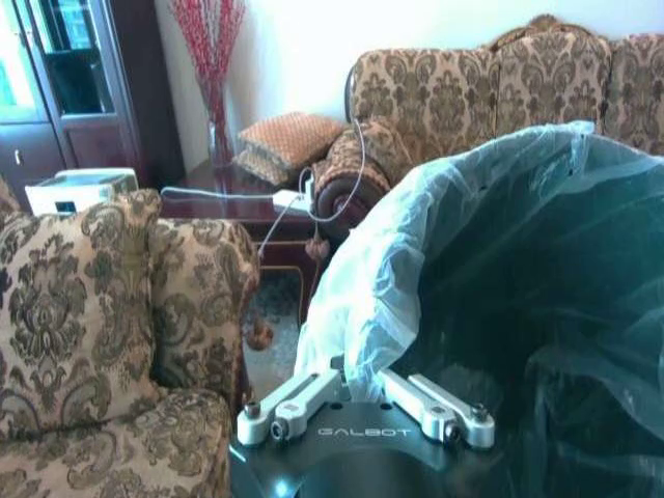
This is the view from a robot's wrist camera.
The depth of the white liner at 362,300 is 0.17 m.
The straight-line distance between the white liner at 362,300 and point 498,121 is 1.85 m.
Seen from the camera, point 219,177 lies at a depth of 1.83 m.
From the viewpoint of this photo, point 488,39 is 1.87 m away.
